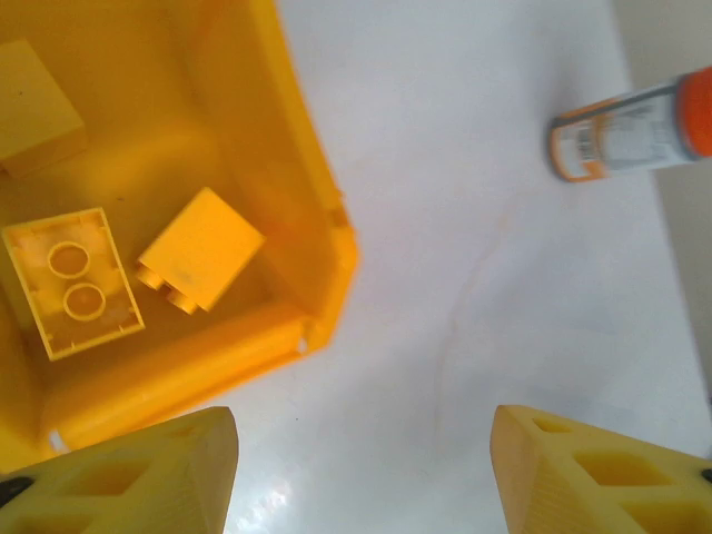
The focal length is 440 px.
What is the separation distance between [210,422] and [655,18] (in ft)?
1.601

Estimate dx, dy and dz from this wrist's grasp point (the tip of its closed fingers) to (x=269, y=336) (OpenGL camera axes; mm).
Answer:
(-36, 7, -80)

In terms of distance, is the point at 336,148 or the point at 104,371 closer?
the point at 104,371

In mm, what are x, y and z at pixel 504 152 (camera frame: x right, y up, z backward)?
(103, 79, -303)

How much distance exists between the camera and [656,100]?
0.850ft

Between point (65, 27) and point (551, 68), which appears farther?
point (551, 68)

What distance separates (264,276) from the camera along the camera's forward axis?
212mm

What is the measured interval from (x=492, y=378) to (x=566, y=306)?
0.305ft

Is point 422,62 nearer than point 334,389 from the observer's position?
No

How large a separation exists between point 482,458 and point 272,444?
15.0cm

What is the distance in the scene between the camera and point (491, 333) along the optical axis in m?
0.295

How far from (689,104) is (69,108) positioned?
0.306 meters

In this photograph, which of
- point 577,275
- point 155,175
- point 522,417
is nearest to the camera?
point 522,417

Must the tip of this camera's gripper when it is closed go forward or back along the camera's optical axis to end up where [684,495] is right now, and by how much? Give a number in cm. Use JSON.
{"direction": "back", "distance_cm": 3.6}

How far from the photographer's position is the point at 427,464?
0.876 ft

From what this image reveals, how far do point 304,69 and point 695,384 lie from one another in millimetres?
479

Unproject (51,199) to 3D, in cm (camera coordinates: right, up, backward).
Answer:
(-12.1, 2.6, -17.2)

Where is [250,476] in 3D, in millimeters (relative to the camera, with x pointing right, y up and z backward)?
(-52, -103, -213)

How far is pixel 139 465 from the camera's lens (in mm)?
71

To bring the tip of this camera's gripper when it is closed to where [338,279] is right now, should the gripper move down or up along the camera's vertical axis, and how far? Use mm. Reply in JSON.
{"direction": "up", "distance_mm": 30}

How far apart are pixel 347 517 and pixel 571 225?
0.262m

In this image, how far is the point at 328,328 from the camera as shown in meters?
0.186

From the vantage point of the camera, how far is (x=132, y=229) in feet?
0.610

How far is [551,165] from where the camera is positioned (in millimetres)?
328

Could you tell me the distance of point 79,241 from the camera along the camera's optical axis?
6.31 inches

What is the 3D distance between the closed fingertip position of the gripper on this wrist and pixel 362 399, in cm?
15.6

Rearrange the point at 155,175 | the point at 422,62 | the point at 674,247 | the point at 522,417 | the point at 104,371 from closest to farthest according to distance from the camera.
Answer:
1. the point at 522,417
2. the point at 104,371
3. the point at 155,175
4. the point at 422,62
5. the point at 674,247
